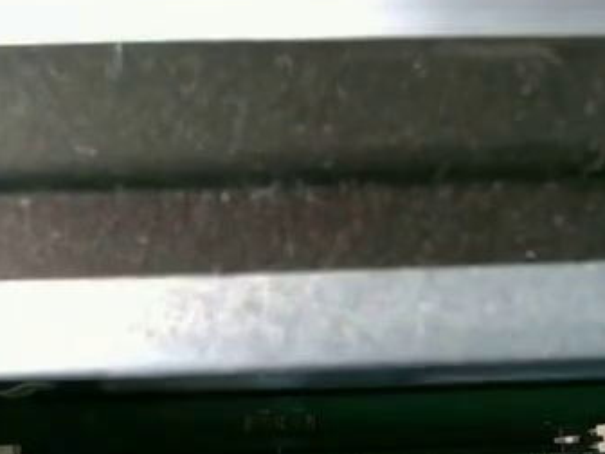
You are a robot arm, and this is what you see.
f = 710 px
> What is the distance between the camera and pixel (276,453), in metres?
0.176 m.
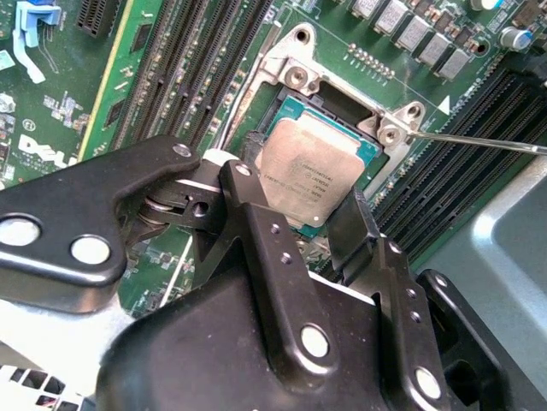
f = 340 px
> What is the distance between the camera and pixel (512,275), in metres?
0.143 m.
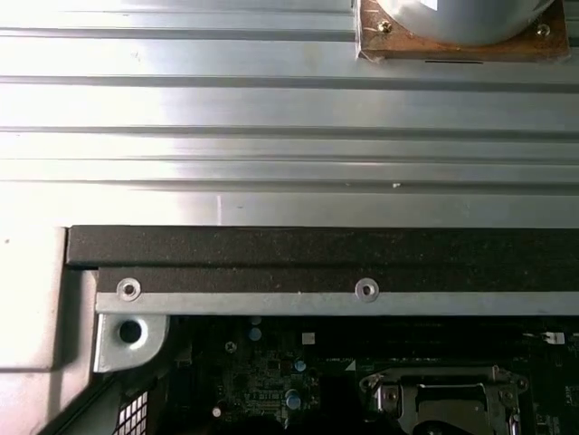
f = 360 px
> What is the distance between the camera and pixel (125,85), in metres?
0.264 m.
